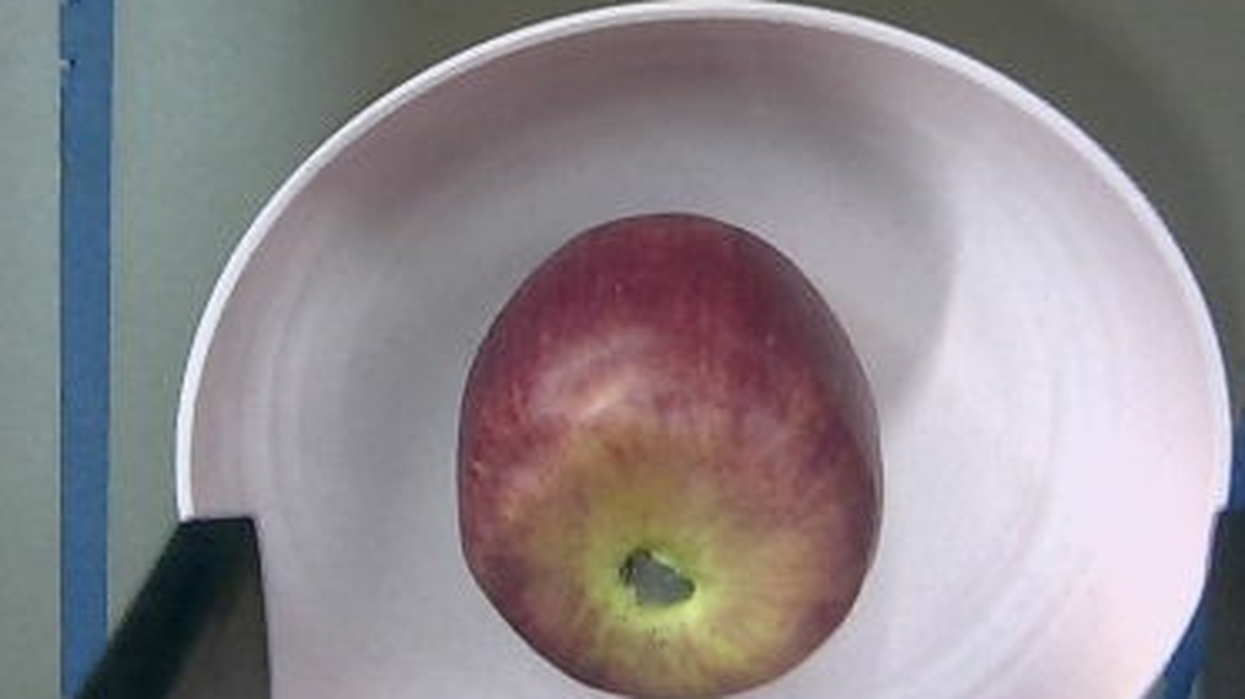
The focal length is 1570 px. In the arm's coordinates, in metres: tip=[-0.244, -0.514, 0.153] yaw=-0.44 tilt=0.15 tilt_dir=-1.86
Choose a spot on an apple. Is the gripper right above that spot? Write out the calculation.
Apple: pixel (667, 443)
Spot straight below the gripper: (677, 143)
Offset right in the picture ≈ -0.004 m
Offset up in the picture ≈ -0.026 m
Picture right, in the arm's axes = (cos(yaw), sin(yaw)) = (cos(-0.44), sin(-0.44)) = (0.905, -0.426)
Picture up, in the arm's axes = (-sin(yaw), cos(yaw)) = (0.426, 0.905)
Move = offset right × picture right + offset up × picture up = -0.004 × (0.905, -0.426) + (-0.026) × (0.426, 0.905) = (-0.015, -0.022) m
Target = tip + move = (-0.244, -0.514) + (-0.015, -0.022) = (-0.259, -0.536) m
Distance to move = √((-0.015)² + (-0.022)²) = 0.027 m
Lined up (within 0.02 m)? 0.027 ≥ 0.02, so no
